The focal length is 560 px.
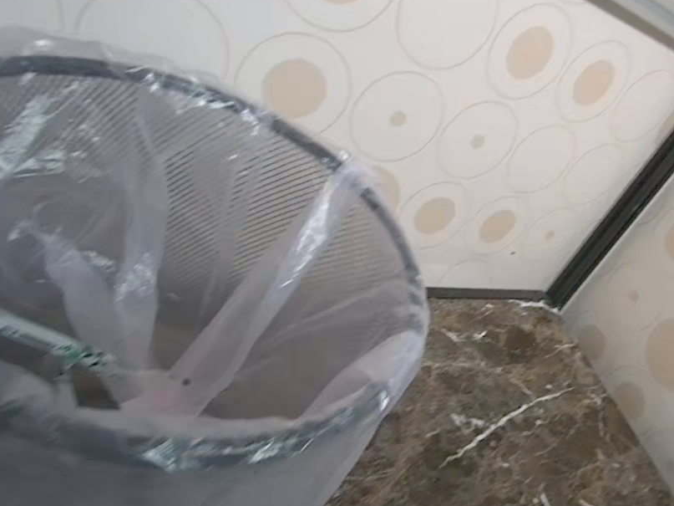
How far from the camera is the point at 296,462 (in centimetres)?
22.7

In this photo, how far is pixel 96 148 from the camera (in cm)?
36.2

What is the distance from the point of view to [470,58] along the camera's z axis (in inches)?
22.64

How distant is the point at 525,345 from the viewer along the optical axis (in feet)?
2.497

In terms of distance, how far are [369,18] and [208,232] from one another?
0.244 m

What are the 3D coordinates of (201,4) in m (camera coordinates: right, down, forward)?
(-0.095, -0.177, 0.488)

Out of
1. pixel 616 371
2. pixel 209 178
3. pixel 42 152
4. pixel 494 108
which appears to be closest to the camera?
pixel 42 152

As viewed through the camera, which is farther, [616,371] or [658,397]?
[616,371]

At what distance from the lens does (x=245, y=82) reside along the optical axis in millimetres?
540

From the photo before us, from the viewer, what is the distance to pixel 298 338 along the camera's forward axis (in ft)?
1.218

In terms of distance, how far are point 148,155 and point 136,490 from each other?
0.213 meters

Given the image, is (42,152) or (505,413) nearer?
(42,152)

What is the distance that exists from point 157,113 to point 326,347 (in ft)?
0.515

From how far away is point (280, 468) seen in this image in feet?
0.738

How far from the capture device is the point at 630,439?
702 millimetres

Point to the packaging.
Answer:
[32,335]

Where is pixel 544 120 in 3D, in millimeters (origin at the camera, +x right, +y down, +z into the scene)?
(254, -153, 659)

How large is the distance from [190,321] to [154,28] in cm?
21.6
